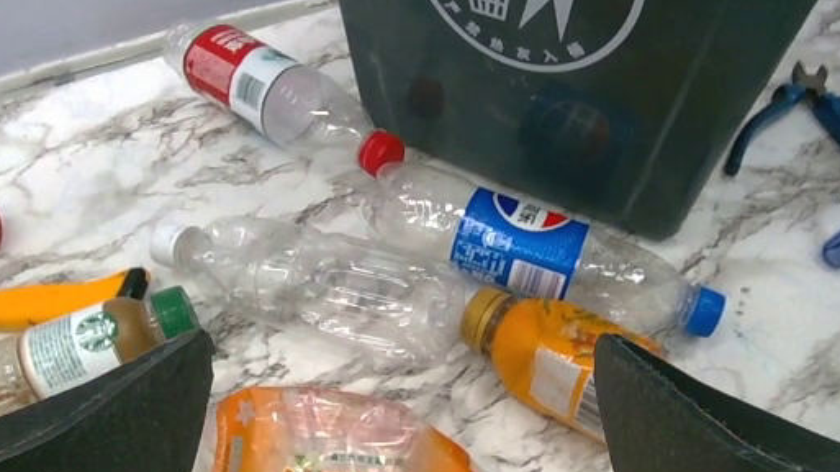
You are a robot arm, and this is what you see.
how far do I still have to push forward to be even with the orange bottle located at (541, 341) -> 0.114 meters
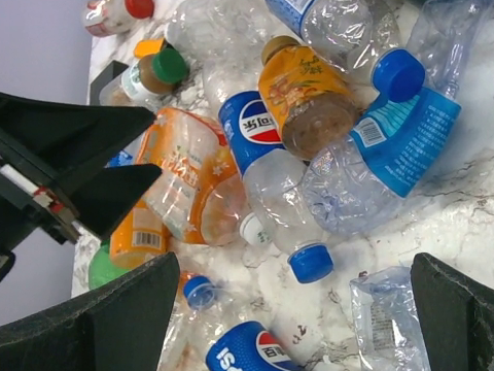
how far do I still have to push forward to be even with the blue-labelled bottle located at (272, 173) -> 0.148 meters
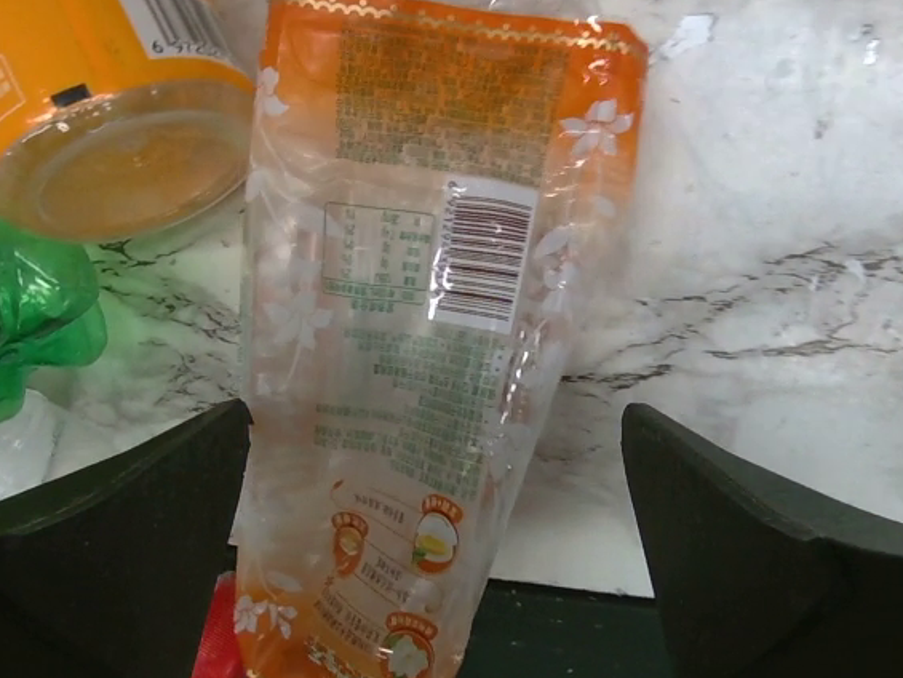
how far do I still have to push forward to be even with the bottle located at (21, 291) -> 0.026 meters
